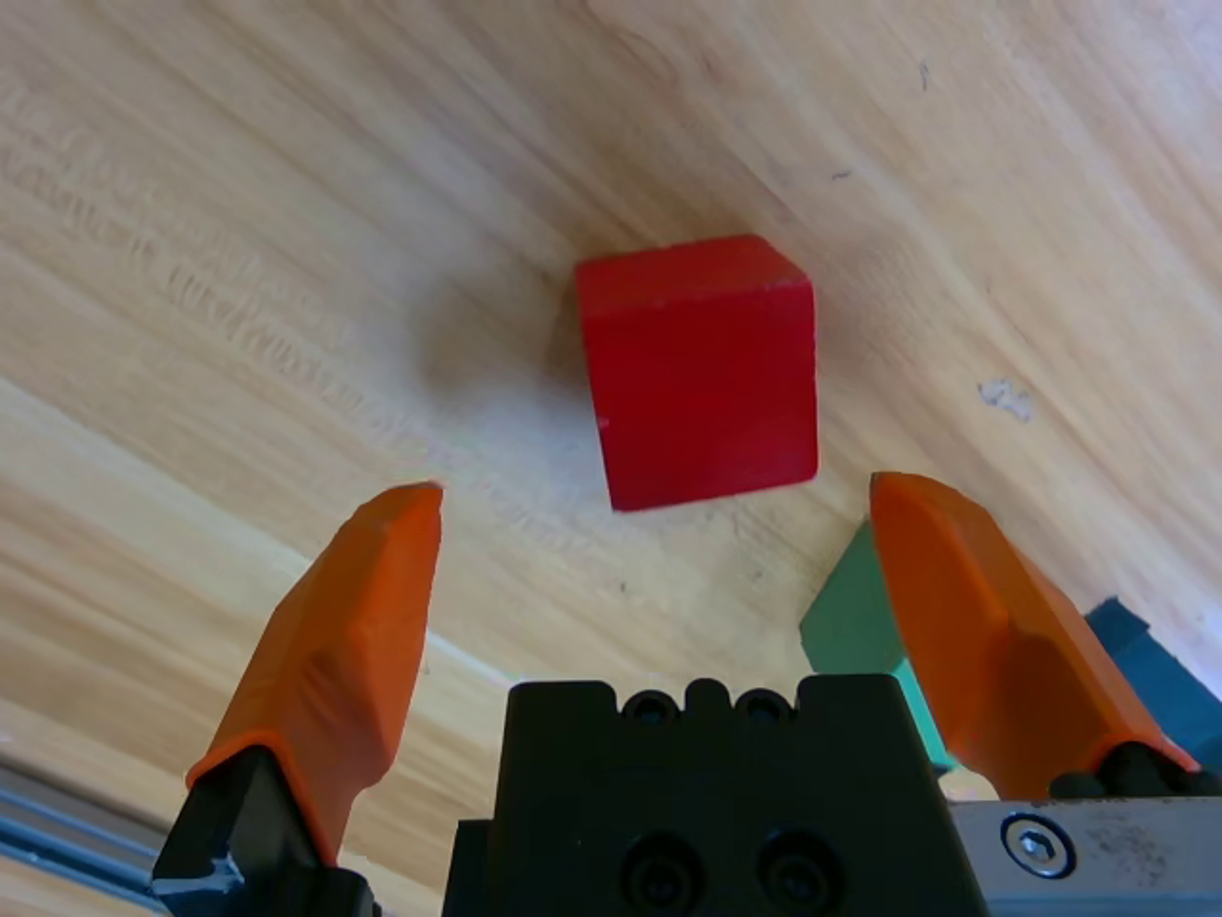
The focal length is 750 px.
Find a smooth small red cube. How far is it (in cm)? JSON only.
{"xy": [701, 369], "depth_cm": 12.9}
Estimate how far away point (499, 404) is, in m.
0.174
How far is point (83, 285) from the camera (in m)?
0.156
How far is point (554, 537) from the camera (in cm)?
19.2
